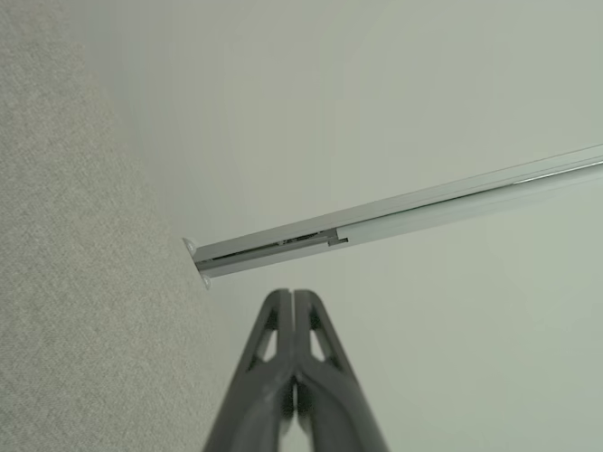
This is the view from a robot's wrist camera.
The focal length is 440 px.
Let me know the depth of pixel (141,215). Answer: 0.353 m
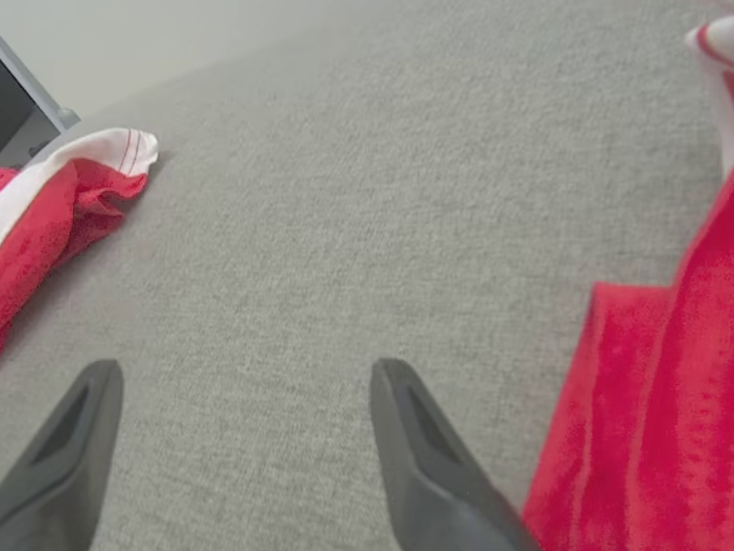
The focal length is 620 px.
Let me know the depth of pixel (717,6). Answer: 0.219 m
